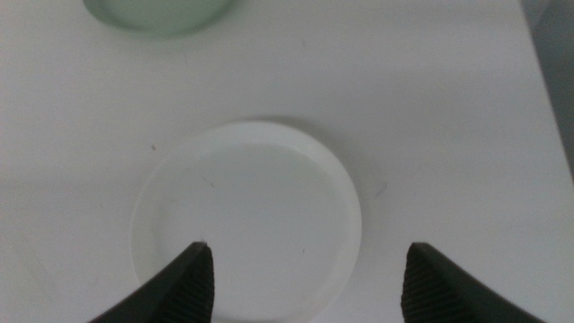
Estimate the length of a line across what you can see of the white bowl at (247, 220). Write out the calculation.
Real size ≈ 18.7 cm
Edge pixels: (131, 222), (360, 222)
Size in the image = 360 − 131 = 229 px
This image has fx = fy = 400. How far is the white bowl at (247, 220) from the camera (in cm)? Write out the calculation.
Distance = focal length × real size ÷ size in the image = 400 × 18.7 ÷ 229 = 32.7 cm
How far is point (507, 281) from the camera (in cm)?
30.2
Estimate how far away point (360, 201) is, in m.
0.340
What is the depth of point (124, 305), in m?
0.081
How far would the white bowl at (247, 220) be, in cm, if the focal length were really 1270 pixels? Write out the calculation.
Distance = focal length × real size ÷ size in the image = 1270 × 18.7 ÷ 229 = 103.7 cm
